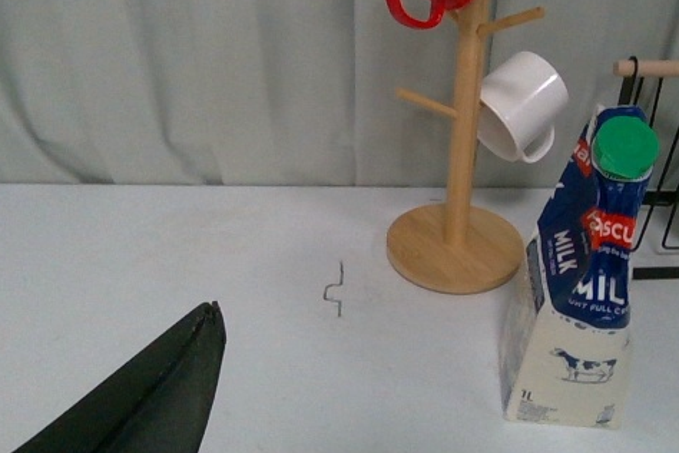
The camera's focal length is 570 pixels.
To grasp the green cap, what opening width is needed? Tell me briefly.
Answer: A gripper closing on the green cap needs an opening of about 30 mm.
How far off is the green cap from whoever took this picture? Tell me briefly.
Answer: Seen from the camera, the green cap lies at a depth of 278 mm.
Can you tell how far the cup at (525, 93) is from the camera? Tell me briefly.
Answer: The z-distance from the camera to the cup at (525, 93) is 456 mm.
